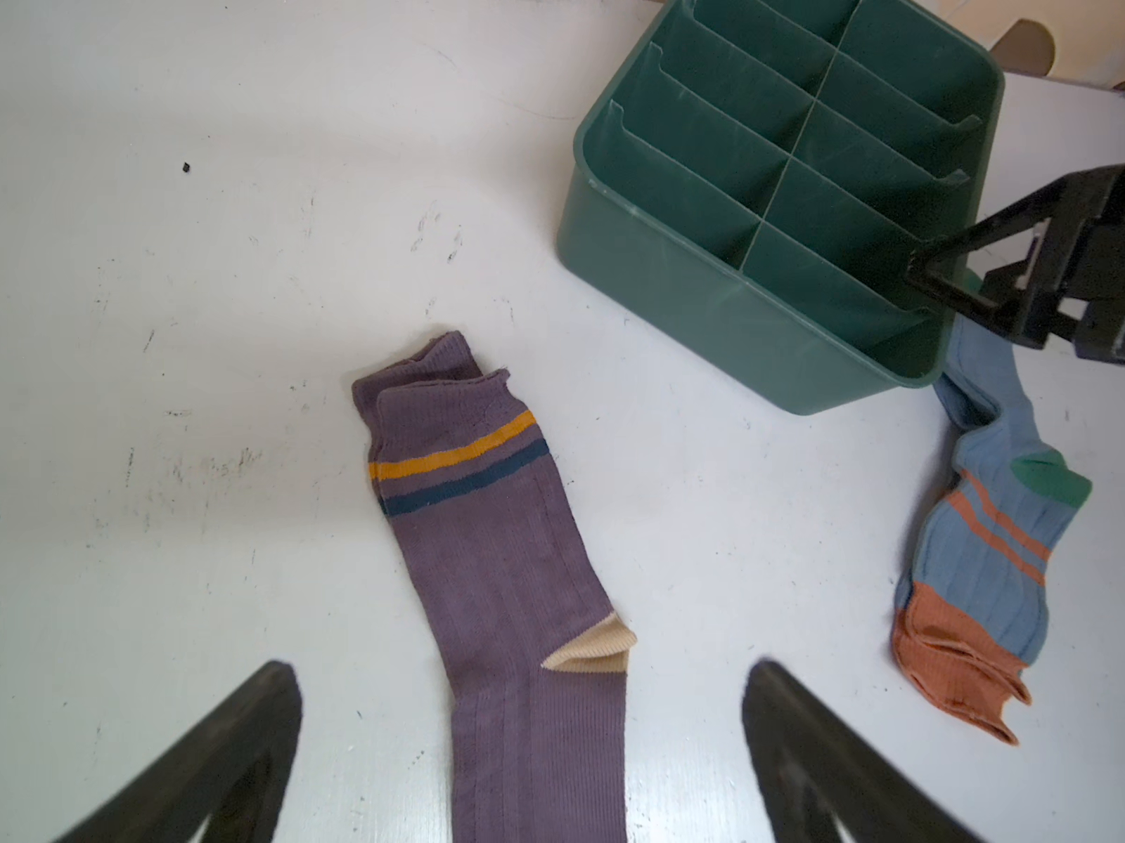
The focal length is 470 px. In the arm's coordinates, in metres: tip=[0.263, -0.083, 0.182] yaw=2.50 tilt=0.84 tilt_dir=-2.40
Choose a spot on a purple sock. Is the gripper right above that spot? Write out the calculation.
Purple sock: pixel (508, 584)
Spot straight below the gripper: (455, 640)
Error right in the picture ~ 0.027 m
Error up in the picture ~ 0.026 m
Picture right, in the arm's axes = (cos(yaw), sin(yaw)) = (cos(2.50), sin(2.50)) = (-0.801, 0.598)
Picture up, in the arm's axes = (-sin(yaw), cos(yaw)) = (-0.598, -0.801)
Move = error right * picture right + error up * picture up = 0.027 * (-0.801, 0.598) + 0.026 * (-0.598, -0.801) = (-0.037, -0.005) m
Goal = tip + move = (0.263, -0.083) + (-0.037, -0.005) = (0.226, -0.088) m
Length of the move = sqrt((-0.037)**2 + (-0.005)**2) = 0.037 m
Lined up (within 0.02 m)? 0.037 >= 0.02, so no
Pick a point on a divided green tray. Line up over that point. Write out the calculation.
Divided green tray: pixel (725, 322)
Spot straight below the gripper: (455, 640)
Error right in the picture ~ 0.151 m
Error up in the picture ~ 0.165 m
Picture right, in the arm's axes = (cos(yaw), sin(yaw)) = (cos(2.50), sin(2.50)) = (-0.801, 0.598)
Picture up, in the arm's axes = (-sin(yaw), cos(yaw)) = (-0.598, -0.801)
Move = error right * picture right + error up * picture up = 0.151 * (-0.801, 0.598) + 0.165 * (-0.598, -0.801) = (-0.220, -0.042) m
Goal = tip + move = (0.263, -0.083) + (-0.220, -0.042) = (0.043, -0.125) m
Length of the move = sqrt((-0.220)**2 + (-0.042)**2) = 0.224 m
Already lined up (within 0.02 m)? 0.224 >= 0.02, so no
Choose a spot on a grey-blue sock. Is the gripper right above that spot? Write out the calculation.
Grey-blue sock: pixel (989, 556)
Spot straight below the gripper: (455, 640)
Error right in the picture ~ 0.360 m
Error up in the picture ~ 0.042 m
Picture right, in the arm's axes = (cos(yaw), sin(yaw)) = (cos(2.50), sin(2.50)) = (-0.801, 0.598)
Picture up, in the arm's axes = (-sin(yaw), cos(yaw)) = (-0.598, -0.801)
Move = error right * picture right + error up * picture up = 0.360 * (-0.801, 0.598) + 0.042 * (-0.598, -0.801) = (-0.313, 0.182) m
Goal = tip + move = (0.263, -0.083) + (-0.313, 0.182) = (-0.050, 0.099) m
Length of the move = sqrt((-0.313)**2 + 0.182**2) = 0.362 m
Lined up (within 0.02 m)? 0.362 >= 0.02, so no
